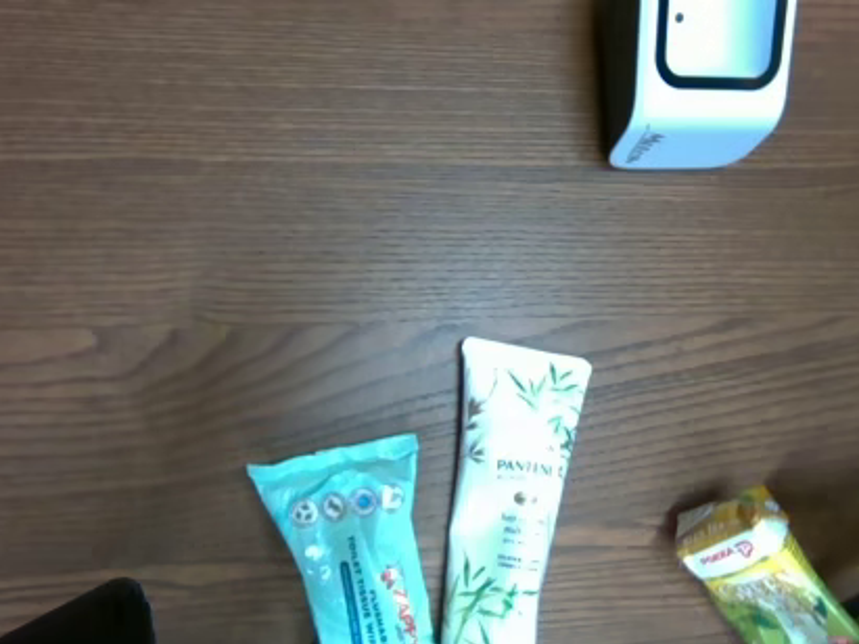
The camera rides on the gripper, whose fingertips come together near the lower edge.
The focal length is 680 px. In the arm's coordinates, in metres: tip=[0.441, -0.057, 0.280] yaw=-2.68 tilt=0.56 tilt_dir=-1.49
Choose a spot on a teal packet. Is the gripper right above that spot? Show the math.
Teal packet: at (337, 492)
Going straight down, the gripper lands at: (376, 472)
Error right in the image: about -0.019 m
Error up in the image: about -0.009 m
Image right, in the arm's axes = (cos(yaw), sin(yaw)) = (cos(-2.68), sin(-2.68)) = (-0.895, -0.445)
Image up, in the arm's axes = (-sin(yaw), cos(yaw)) = (0.445, -0.895)
Move = error right * image right + error up * image up = -0.019 * (-0.895, -0.445) + (-0.009) * (0.445, -0.895) = (0.013, 0.017) m
Goal = tip + move = (0.441, -0.057) + (0.013, 0.017) = (0.454, -0.040) m
Distance to move = sqrt(0.013^2 + 0.017^2) = 0.021 m
Lined up (within 0.02 m)? 0.021 >= 0.02, so no
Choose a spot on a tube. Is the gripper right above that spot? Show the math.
Tube: at (523, 383)
Going straight down, the gripper lands at: (376, 472)
Error right in the image: about 0.079 m
Error up in the image: about 0.048 m
Image right, in the arm's axes = (cos(yaw), sin(yaw)) = (cos(-2.68), sin(-2.68)) = (-0.895, -0.445)
Image up, in the arm's axes = (-sin(yaw), cos(yaw)) = (0.445, -0.895)
Move = error right * image right + error up * image up = 0.079 * (-0.895, -0.445) + 0.048 * (0.445, -0.895) = (-0.049, -0.078) m
Goal = tip + move = (0.441, -0.057) + (-0.049, -0.078) = (0.392, -0.135) m
Distance to move = sqrt((-0.049)^2 + (-0.078)^2) = 0.092 m
Lined up (within 0.02 m)? 0.092 >= 0.02, so no
